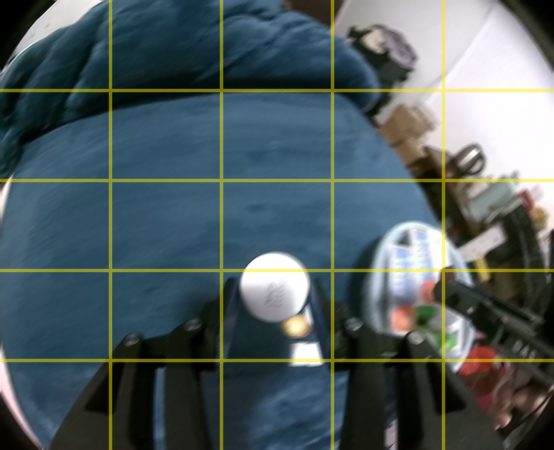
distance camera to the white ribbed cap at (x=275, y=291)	10.3 centimetres.
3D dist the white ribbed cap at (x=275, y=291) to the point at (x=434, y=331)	22.3 centimetres.
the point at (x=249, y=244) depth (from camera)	28.2 centimetres.
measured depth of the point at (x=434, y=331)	18.1 centimetres.
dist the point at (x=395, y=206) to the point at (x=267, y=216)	28.2 centimetres.
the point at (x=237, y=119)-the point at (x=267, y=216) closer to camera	The point at (x=267, y=216).
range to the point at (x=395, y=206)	39.9 centimetres.
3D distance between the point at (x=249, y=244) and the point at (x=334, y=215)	15.0 centimetres.
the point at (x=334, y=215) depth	34.1 centimetres.
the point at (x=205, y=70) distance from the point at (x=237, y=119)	14.8 centimetres.
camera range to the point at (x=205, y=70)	35.1 centimetres.
